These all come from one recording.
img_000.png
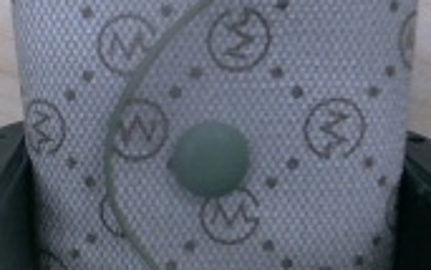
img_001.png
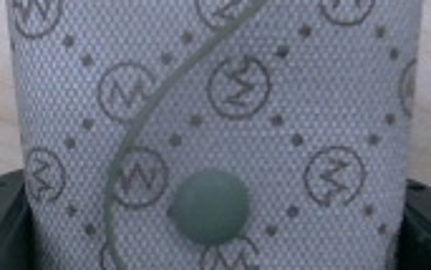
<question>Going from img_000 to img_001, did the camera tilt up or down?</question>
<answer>up</answer>
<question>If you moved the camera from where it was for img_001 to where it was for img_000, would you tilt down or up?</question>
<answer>down</answer>
